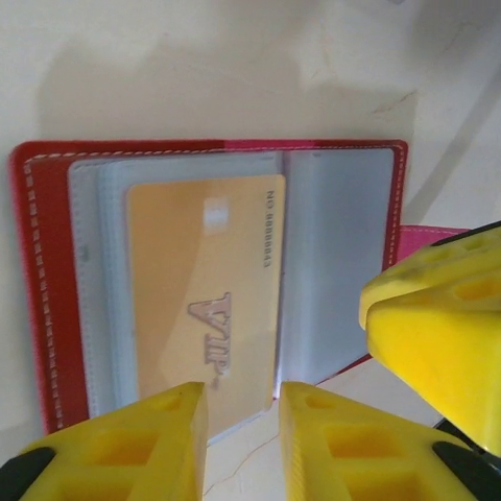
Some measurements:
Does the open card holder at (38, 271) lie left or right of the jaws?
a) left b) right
a) left
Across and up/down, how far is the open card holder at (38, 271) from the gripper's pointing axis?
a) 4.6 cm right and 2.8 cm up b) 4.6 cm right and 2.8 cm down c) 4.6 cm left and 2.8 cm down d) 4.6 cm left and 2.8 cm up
d) 4.6 cm left and 2.8 cm up
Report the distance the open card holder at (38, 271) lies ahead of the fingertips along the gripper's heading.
1.1 cm
